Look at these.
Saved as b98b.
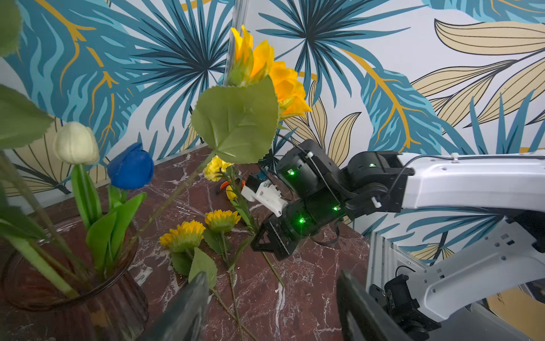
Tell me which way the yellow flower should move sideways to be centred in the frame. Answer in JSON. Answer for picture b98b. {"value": "right"}
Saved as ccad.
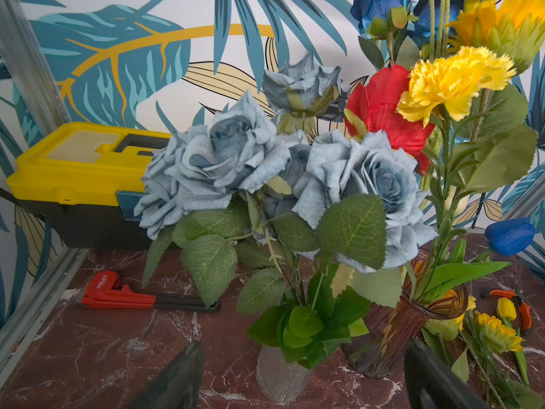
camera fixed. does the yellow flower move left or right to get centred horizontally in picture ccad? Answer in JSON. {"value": "left"}
